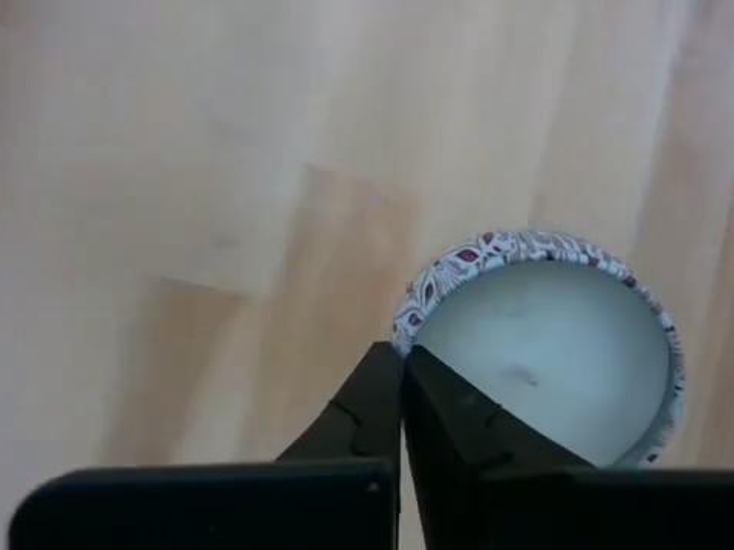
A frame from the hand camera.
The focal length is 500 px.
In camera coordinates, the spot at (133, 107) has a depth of 16.0 centimetres.
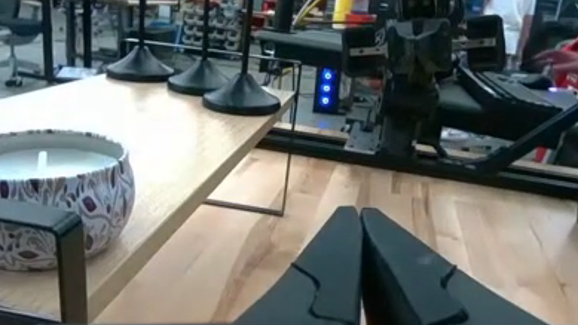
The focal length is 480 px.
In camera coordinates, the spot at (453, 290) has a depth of 6.8 centimetres.
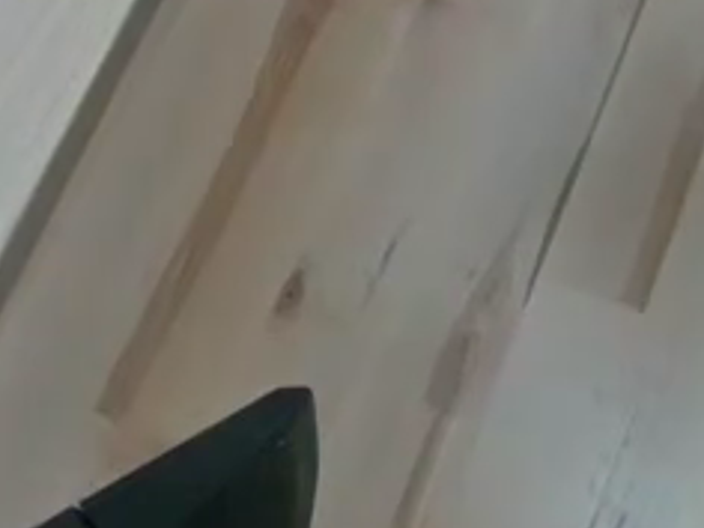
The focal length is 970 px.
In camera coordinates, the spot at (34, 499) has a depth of 36.4 centimetres.
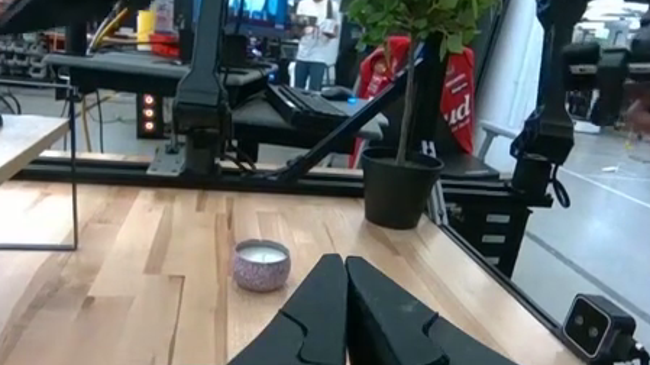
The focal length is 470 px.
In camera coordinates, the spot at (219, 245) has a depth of 67.5 centimetres.
